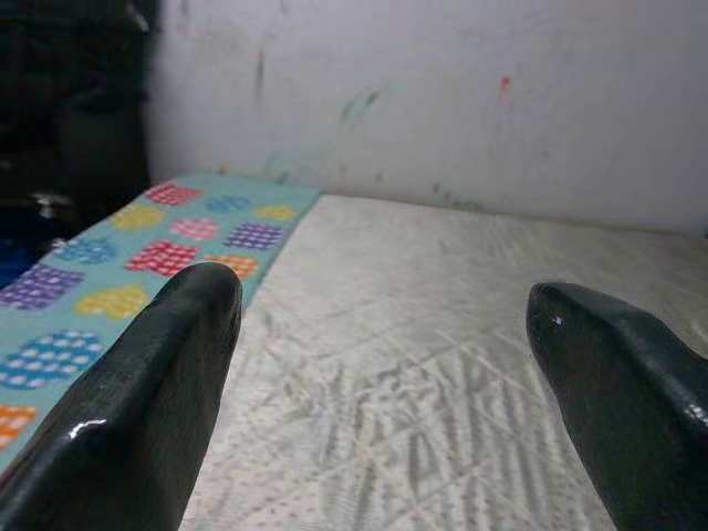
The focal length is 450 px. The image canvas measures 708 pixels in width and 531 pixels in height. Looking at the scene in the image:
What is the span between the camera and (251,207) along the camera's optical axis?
1.24m

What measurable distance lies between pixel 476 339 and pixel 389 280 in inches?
9.28

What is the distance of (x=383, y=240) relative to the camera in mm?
1144

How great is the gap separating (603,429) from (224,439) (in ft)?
1.92

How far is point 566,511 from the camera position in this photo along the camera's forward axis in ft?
1.74

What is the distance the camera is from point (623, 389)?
69 mm

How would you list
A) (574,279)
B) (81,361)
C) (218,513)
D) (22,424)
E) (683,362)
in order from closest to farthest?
(683,362)
(218,513)
(22,424)
(81,361)
(574,279)

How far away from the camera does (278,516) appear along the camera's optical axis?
1.626ft

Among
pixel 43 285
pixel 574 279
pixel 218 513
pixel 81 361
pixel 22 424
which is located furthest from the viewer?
pixel 574 279

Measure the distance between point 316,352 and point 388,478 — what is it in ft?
0.83

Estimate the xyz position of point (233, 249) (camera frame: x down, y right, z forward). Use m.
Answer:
(-0.034, -0.286, 1.024)

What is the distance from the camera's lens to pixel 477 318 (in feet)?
2.87

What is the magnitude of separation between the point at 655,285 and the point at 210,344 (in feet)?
4.00

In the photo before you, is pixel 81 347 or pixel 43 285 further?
pixel 43 285

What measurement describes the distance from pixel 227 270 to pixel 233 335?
0.01 metres

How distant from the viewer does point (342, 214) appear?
4.177 ft

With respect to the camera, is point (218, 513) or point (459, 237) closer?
point (218, 513)

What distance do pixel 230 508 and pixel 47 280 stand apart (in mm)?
628

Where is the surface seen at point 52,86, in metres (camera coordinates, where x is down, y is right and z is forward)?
(-0.403, -0.698, 1.019)

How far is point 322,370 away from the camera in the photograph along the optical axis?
0.71 meters

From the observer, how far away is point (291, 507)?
50.6cm

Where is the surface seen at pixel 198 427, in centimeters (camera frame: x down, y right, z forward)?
(2.8, -2.8, 7.8)

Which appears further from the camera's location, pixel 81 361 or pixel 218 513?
pixel 81 361
